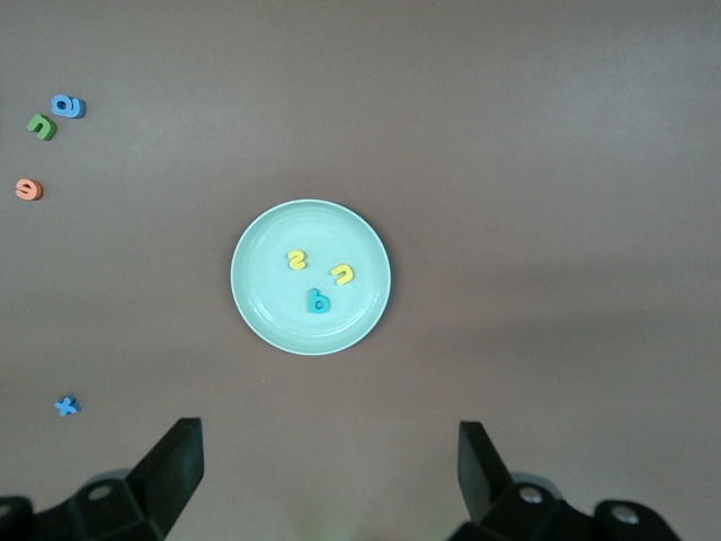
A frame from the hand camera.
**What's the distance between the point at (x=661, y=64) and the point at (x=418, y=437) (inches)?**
22.1 in

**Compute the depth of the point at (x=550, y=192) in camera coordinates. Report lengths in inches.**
21.3 in

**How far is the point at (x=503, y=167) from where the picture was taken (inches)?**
21.1 in

